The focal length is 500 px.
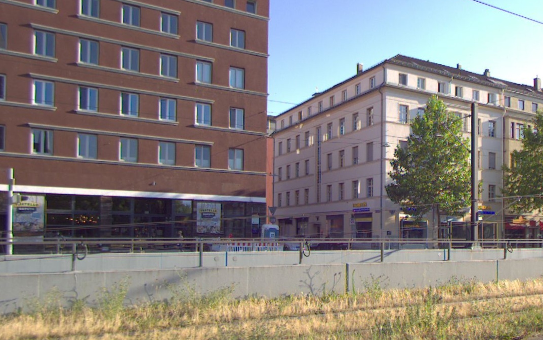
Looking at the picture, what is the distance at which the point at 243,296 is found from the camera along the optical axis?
29.5ft

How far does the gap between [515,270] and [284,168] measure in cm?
5551

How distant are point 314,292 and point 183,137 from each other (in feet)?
100

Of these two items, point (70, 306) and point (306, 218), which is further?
point (306, 218)

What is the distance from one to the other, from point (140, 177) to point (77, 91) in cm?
673

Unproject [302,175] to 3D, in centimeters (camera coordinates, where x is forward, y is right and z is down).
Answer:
(6206, 394, 67)

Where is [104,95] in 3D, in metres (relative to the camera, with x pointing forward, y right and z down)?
(37.42, -11.24, -4.84)

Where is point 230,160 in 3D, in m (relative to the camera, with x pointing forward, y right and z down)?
(40.67, -3.07, -0.62)

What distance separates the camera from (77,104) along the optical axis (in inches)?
1453

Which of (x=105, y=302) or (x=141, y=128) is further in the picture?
(x=141, y=128)

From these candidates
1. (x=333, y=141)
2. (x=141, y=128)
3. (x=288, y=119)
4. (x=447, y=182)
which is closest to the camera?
(x=141, y=128)

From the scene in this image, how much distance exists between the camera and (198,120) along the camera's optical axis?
40.0m

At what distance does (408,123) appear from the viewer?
4770 cm

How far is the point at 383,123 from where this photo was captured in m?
46.6

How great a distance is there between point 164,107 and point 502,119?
35.8 m

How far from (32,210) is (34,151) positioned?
363 centimetres

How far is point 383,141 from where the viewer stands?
46.5 metres

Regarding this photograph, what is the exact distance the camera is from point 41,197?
35.3m

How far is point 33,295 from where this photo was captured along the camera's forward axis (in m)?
7.85

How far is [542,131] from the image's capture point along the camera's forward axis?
4532 centimetres

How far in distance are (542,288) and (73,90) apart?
33.4 m

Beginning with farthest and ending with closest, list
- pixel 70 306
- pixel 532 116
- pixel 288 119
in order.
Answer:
pixel 288 119, pixel 532 116, pixel 70 306

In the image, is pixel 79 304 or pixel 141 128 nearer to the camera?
pixel 79 304
